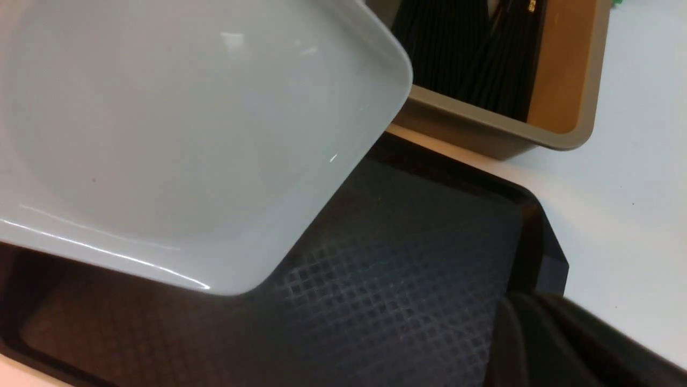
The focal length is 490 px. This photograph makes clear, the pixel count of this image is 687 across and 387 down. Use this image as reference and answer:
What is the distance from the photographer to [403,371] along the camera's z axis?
1.305 ft

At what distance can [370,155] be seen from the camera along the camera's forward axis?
472mm

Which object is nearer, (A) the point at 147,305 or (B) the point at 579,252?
(A) the point at 147,305

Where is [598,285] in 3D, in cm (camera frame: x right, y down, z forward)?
(22.9, 7.7, 45.8)

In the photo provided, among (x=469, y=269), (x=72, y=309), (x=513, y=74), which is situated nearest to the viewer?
(x=72, y=309)

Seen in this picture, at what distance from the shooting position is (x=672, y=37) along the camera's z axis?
0.602 meters

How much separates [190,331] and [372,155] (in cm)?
22.6

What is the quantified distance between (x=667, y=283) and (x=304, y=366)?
35.3 cm

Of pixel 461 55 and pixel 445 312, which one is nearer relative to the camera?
pixel 445 312

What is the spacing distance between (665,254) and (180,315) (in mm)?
456

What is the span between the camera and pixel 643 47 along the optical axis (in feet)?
1.929

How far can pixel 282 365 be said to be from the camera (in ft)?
1.270

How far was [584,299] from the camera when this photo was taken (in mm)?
451

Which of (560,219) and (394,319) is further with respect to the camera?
(560,219)

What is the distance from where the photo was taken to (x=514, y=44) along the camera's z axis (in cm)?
55.6

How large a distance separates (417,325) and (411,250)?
0.217 ft

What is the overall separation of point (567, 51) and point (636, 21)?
186 mm

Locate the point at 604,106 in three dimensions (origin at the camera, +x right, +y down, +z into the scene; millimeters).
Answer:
(279, -107, 544)

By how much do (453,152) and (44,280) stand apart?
377mm

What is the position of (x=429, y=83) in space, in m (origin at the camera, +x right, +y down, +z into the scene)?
(0.080, -0.127, 0.520)

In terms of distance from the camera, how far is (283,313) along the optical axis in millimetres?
403

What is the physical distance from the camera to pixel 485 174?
471mm

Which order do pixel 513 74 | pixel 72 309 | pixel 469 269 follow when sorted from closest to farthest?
1. pixel 72 309
2. pixel 469 269
3. pixel 513 74
